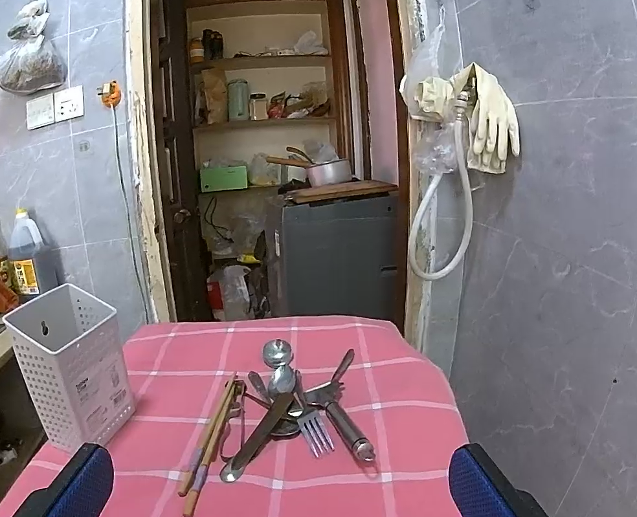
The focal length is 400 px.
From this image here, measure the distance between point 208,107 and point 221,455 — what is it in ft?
6.77

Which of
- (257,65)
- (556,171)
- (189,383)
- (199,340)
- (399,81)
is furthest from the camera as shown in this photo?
(257,65)

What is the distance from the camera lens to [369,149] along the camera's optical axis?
2042mm

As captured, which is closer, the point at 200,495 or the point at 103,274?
the point at 200,495

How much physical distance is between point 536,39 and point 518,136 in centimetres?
22.6

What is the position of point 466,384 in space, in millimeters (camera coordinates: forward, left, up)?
(1053, -434, -344)

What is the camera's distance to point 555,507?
587mm

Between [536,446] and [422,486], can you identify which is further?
[536,446]

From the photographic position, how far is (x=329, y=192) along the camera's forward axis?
1427 millimetres

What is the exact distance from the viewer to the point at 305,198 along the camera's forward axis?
1.39 m

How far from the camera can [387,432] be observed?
0.38m

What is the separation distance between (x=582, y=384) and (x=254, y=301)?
64.10 inches

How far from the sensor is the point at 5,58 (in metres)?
0.68

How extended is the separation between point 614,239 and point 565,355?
0.808ft

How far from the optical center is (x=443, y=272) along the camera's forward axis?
99.7 centimetres

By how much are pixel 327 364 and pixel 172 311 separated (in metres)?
0.66

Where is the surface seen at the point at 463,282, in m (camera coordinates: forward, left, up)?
(1.079, -0.409, -0.055)

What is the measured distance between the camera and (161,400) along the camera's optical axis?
461mm

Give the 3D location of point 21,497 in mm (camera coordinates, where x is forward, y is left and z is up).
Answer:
(262, 299, -228)

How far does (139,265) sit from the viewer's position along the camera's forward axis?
96.3 cm

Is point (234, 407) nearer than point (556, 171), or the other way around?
point (234, 407)

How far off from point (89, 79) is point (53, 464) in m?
0.91

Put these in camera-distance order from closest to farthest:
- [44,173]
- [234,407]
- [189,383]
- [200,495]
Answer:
[200,495], [234,407], [189,383], [44,173]
